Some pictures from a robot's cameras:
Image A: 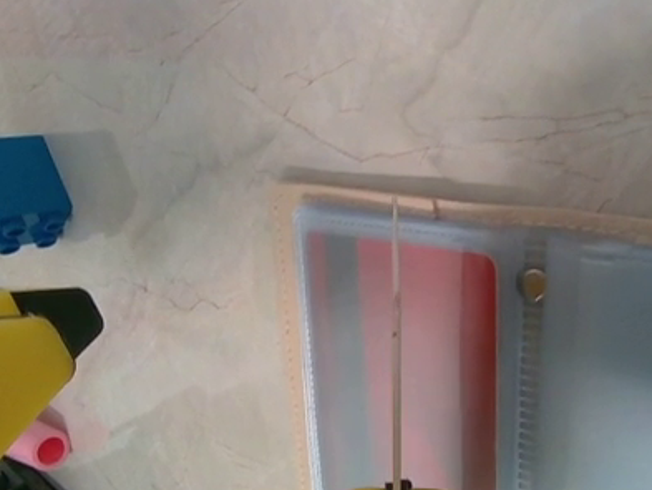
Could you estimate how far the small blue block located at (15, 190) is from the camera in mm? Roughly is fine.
It's about 291 millimetres away.
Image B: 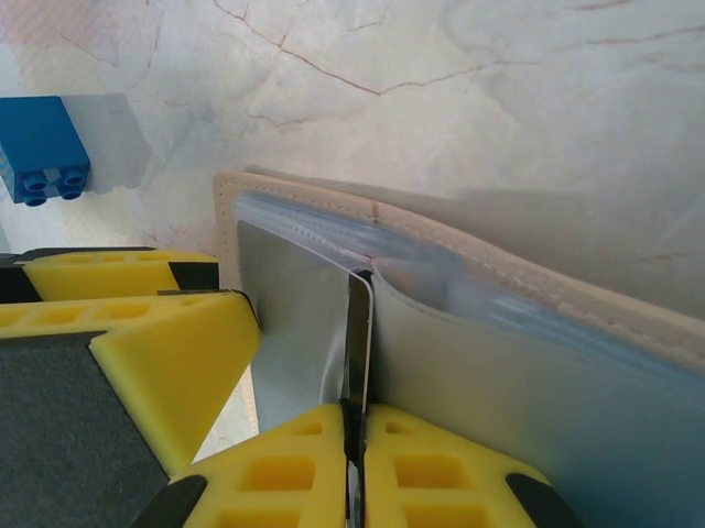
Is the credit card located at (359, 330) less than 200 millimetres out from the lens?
yes
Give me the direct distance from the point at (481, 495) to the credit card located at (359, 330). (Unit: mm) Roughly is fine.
Just about 43 millimetres.
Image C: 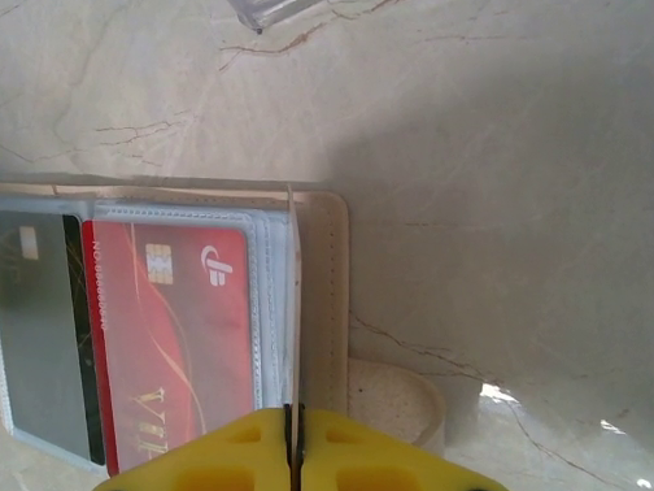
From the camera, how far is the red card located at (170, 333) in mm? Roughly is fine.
140 millimetres.
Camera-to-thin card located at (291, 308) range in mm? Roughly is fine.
That's 126 millimetres.
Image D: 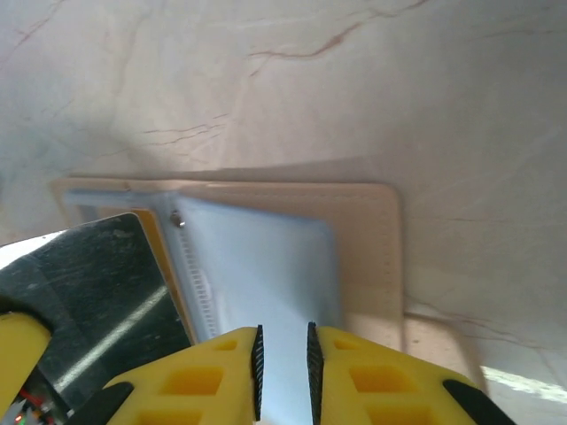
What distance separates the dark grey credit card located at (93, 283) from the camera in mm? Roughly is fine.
Looks like 125 millimetres.
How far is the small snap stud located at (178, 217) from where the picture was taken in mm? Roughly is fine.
The small snap stud located at (178, 217) sits about 131 millimetres away.
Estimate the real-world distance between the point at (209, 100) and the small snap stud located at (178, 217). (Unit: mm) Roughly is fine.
48 millimetres
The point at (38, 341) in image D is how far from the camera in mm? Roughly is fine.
The point at (38, 341) in image D sits about 118 millimetres away.
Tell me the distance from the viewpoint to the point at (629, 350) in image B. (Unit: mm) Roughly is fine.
Its depth is about 61 millimetres.
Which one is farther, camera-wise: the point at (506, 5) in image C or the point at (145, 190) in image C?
That's the point at (145, 190) in image C.
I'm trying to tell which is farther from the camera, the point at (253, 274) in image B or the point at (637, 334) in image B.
The point at (253, 274) in image B is deeper.
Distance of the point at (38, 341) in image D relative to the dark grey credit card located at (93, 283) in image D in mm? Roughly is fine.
Looks like 25 millimetres.
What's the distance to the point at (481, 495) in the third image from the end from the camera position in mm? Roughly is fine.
About 58 millimetres from the camera.
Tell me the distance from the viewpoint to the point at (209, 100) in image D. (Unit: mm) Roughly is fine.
103 millimetres or so.
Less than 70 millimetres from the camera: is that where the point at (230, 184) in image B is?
no
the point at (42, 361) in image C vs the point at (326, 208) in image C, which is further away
That would be the point at (42, 361) in image C.
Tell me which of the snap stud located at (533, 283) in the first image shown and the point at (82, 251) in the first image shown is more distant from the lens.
It would be the point at (82, 251) in the first image shown.
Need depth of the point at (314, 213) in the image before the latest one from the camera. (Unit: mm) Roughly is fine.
The camera is 124 millimetres from the point at (314, 213) in the image before the latest one.
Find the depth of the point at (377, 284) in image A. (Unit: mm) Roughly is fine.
Maybe 162 millimetres.
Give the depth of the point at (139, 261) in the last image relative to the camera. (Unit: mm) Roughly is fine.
Its depth is about 133 millimetres.
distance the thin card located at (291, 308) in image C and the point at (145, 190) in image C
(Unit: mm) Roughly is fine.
60 millimetres
